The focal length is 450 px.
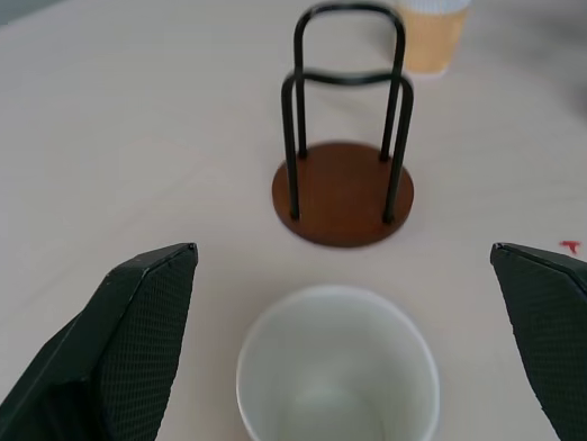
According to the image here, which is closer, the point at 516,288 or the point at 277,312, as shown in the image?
the point at 516,288

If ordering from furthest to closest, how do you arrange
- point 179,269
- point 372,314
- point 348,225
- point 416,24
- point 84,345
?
1. point 416,24
2. point 348,225
3. point 372,314
4. point 179,269
5. point 84,345

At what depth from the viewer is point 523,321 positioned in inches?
3.56

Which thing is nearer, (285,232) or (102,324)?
(102,324)

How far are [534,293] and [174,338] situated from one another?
72mm

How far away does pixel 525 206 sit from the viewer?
31.8cm

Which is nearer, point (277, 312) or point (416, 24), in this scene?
point (277, 312)

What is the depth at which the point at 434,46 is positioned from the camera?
0.405m

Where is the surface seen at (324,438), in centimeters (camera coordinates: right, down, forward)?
(1.6, 11.1, 22.3)

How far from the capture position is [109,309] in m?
0.068

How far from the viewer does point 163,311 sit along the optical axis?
0.270 feet

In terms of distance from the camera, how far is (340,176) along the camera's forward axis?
33.9 centimetres

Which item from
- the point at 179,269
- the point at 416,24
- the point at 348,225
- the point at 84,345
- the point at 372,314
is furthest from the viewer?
the point at 416,24

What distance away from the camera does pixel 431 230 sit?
30.8cm

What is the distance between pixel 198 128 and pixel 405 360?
28.7 centimetres

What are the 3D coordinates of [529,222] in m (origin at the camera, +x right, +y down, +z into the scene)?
(0.165, 0.001, 0.308)

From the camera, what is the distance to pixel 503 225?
1.007ft

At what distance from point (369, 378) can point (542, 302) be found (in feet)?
0.461

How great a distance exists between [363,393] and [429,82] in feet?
1.026

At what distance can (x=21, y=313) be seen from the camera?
283 mm

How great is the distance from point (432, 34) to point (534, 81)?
0.113 m

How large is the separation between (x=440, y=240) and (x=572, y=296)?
23.5cm

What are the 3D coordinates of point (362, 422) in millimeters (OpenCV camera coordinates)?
(35, 104, 226)
